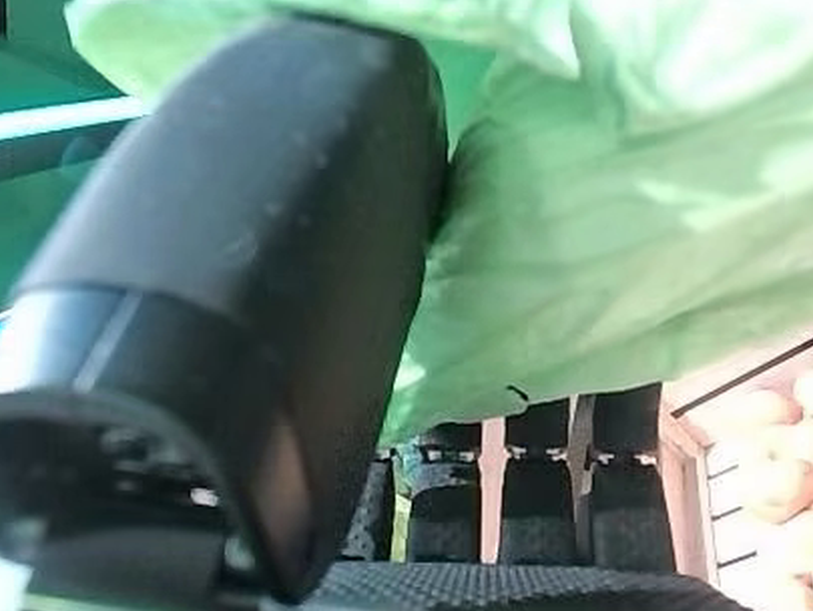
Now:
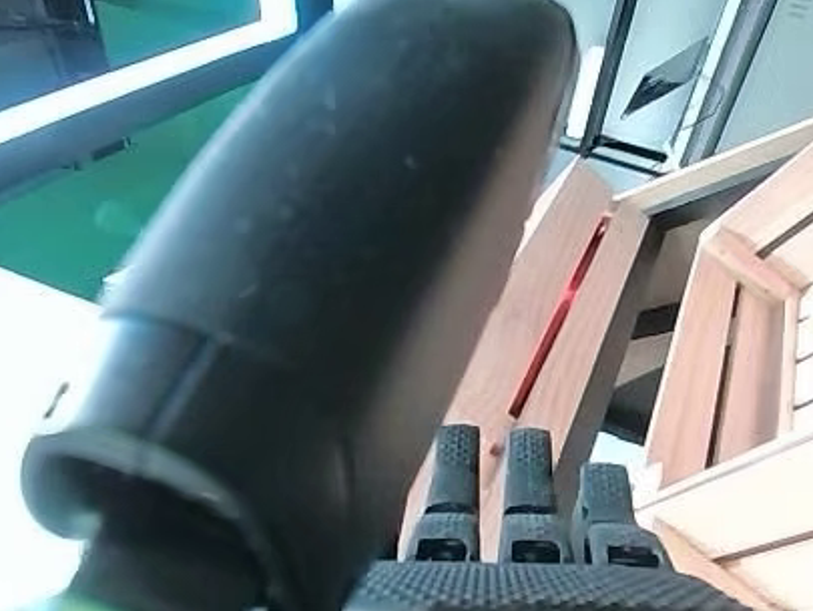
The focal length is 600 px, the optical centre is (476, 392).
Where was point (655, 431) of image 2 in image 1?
hidden
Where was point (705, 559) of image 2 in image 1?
out of view
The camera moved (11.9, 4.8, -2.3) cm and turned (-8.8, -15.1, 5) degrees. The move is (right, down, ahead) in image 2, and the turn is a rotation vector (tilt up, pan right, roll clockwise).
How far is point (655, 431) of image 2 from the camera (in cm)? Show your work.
Same point in image 1: hidden, so can't triangulate
Depth ~ 50.3 cm
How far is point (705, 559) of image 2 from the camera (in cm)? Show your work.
Same point in image 1: out of view, so can't triangulate
Depth ~ 46.3 cm
